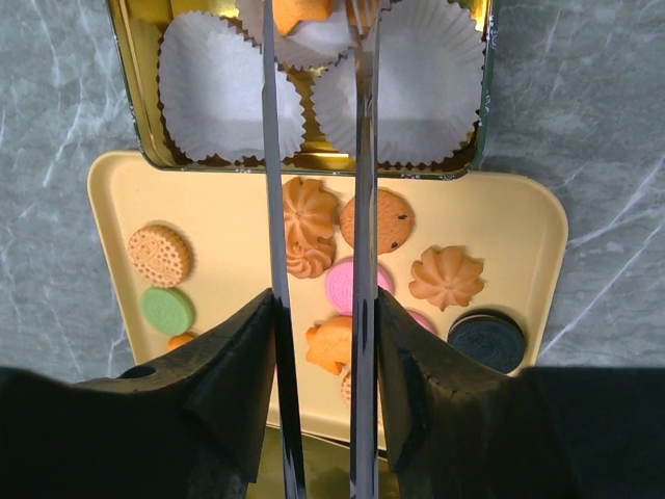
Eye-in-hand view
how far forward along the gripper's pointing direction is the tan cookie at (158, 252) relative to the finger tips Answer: 10.1 cm
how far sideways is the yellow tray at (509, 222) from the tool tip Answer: Right by 9.9 cm
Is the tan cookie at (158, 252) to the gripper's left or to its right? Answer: Left
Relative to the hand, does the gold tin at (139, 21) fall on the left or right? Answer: Left
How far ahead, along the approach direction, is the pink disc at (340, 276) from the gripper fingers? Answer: 7.4 cm
